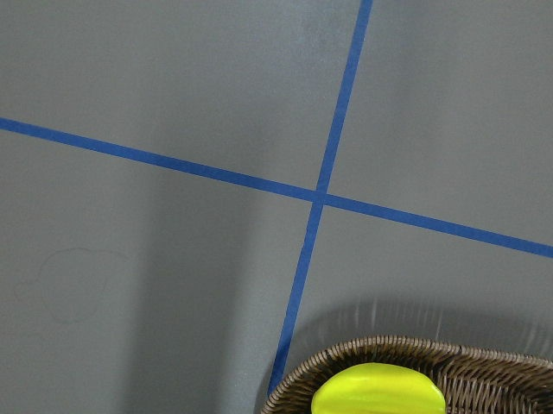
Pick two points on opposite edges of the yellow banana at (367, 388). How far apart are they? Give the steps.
Physical size ≈ 9.2 cm
Edge pixels: (320, 388), (437, 388)
Size in the image = 437 - 320 = 117 px
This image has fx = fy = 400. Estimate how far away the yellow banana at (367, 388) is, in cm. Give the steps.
Distance = focal length · physical size / size in the image = 400 · 9.2 / 117 = 31.5 cm
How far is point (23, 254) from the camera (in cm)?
36.0
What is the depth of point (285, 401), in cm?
33.2
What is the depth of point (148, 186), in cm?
35.8
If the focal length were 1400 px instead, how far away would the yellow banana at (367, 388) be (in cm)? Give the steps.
Distance = focal length · physical size / size in the image = 1400 · 9.2 / 117 = 110.1 cm
